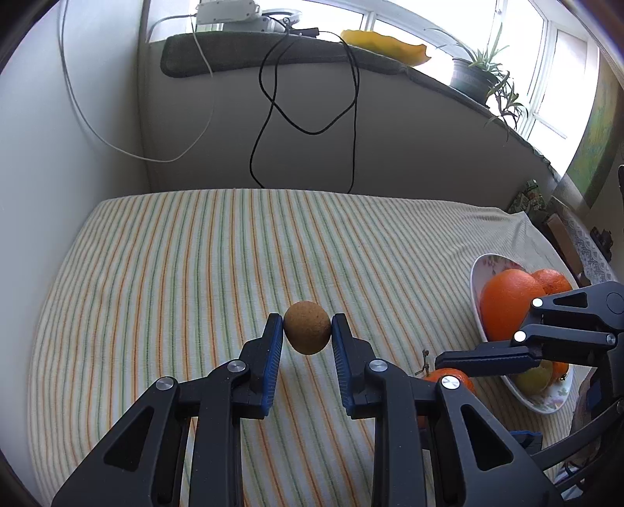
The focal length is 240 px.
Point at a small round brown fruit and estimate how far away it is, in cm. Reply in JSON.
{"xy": [306, 321], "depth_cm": 11.0}
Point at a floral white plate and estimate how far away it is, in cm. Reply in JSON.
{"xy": [488, 265], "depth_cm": 19.0}
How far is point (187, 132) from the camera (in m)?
0.33
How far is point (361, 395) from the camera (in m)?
0.07
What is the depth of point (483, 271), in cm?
18.3
